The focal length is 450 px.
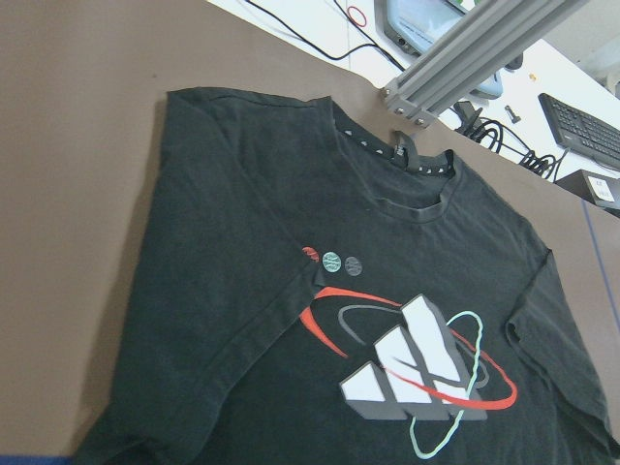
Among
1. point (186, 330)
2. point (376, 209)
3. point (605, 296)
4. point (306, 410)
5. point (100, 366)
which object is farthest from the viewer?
point (605, 296)

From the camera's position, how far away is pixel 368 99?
51.3 cm

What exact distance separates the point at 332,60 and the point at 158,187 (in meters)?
0.462

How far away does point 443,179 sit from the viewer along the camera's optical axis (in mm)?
531

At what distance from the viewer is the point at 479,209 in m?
0.547

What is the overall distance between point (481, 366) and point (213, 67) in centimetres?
38.2

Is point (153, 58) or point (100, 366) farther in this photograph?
point (153, 58)

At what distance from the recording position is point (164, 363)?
0.273m

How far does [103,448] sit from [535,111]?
1108mm

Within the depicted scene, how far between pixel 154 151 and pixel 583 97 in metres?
1.362

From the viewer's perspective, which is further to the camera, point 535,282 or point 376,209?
point 535,282

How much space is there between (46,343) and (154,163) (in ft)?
0.479

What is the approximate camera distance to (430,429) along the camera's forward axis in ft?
1.248

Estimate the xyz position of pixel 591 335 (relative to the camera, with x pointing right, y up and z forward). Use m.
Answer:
(0.369, -0.132, 0.590)

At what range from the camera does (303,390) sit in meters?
0.328

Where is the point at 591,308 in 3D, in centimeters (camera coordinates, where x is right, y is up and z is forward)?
(38.6, -10.1, 61.8)

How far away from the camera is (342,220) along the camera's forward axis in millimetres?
414

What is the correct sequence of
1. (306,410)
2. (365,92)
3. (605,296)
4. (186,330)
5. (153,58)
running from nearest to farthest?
1. (186,330)
2. (306,410)
3. (153,58)
4. (365,92)
5. (605,296)

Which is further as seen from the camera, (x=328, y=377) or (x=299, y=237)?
(x=299, y=237)

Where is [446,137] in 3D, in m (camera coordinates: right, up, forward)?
(0.173, 0.125, 0.574)

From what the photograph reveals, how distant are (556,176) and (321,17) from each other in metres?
0.627

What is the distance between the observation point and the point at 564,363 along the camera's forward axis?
0.491 metres

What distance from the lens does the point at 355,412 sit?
34.6 cm
